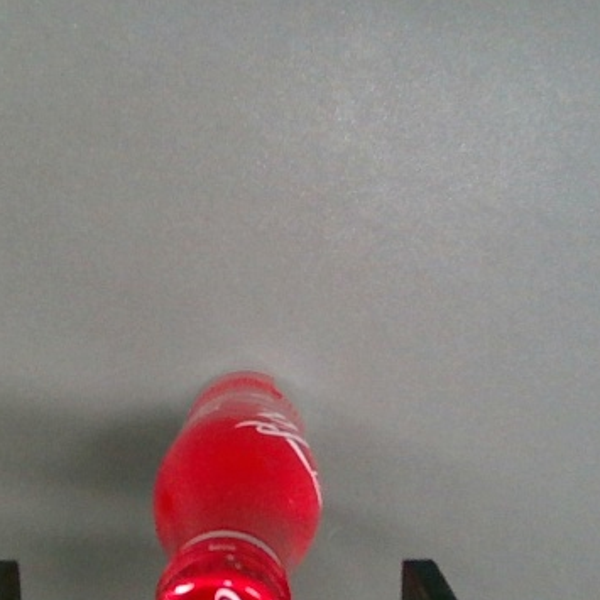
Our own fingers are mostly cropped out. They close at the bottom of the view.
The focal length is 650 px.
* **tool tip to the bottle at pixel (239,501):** 1.9 cm
